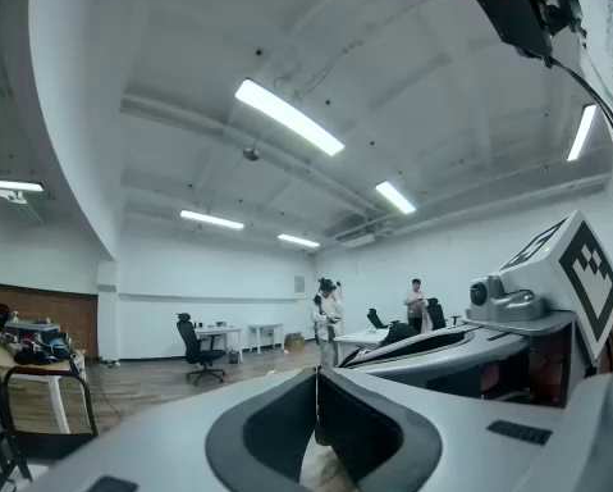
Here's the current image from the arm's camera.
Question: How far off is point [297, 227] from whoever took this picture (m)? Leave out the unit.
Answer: 5.46

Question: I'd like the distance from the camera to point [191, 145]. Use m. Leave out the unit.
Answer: 2.80

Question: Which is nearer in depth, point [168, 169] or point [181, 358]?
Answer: point [168, 169]

